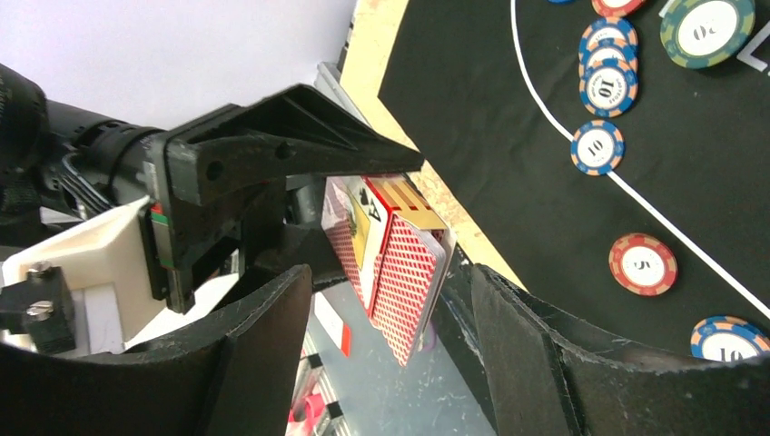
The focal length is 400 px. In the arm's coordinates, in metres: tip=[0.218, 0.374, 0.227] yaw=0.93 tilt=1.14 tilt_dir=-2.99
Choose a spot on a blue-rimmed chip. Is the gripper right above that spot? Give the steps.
Blue-rimmed chip: pixel (597, 149)
Spot straight below the gripper: (424, 286)
Gap right in the image ≈ -0.041 m, after correcting for the viewing angle (in raw pixels, the point is right of the landing spot)
Gap up in the image ≈ 0.064 m
Image right, in the arm's axes = (cos(yaw), sin(yaw)) = (cos(0.93), sin(0.93)) = (0.598, 0.802)
Image up, in the arm's axes = (-sin(yaw), cos(yaw)) = (-0.802, 0.598)
Move = gap right × image right + gap up × image up = -0.041 × (0.598, 0.802) + 0.064 × (-0.802, 0.598) = (-0.076, 0.005) m
Target = tip + move = (0.218, 0.374) + (-0.076, 0.005) = (0.142, 0.379) m
Distance to move = √((-0.076)² + 0.005²) = 0.076 m
Lined up (within 0.02 m)? 0.076 ≥ 0.02, so no
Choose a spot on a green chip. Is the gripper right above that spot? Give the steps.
Green chip: pixel (706, 26)
Spot straight below the gripper: (424, 286)
Gap right in the image ≈ 0.027 m
Gap up in the image ≈ 0.125 m
Image right, in the arm's axes = (cos(yaw), sin(yaw)) = (cos(0.93), sin(0.93)) = (0.598, 0.802)
Image up, in the arm's axes = (-sin(yaw), cos(yaw)) = (-0.802, 0.598)
Move = gap right × image right + gap up × image up = 0.027 × (0.598, 0.802) + 0.125 × (-0.802, 0.598) = (-0.084, 0.096) m
Target = tip + move = (0.218, 0.374) + (-0.084, 0.096) = (0.134, 0.470) m
Distance to move = √((-0.084)² + 0.096²) = 0.128 m
Lined up (within 0.02 m)? 0.128 ≥ 0.02, so no
